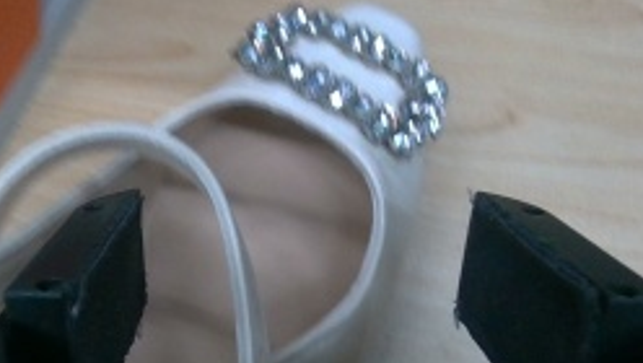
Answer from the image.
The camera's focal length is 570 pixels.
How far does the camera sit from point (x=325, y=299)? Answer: 16.3 centimetres
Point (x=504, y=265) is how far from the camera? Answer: 9.1 centimetres
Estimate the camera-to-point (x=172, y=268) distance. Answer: 16.3 centimetres
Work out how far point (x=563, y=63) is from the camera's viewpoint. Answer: 22.5 centimetres
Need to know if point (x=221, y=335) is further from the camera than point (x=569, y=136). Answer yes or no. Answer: no
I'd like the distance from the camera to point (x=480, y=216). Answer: 9.8 centimetres
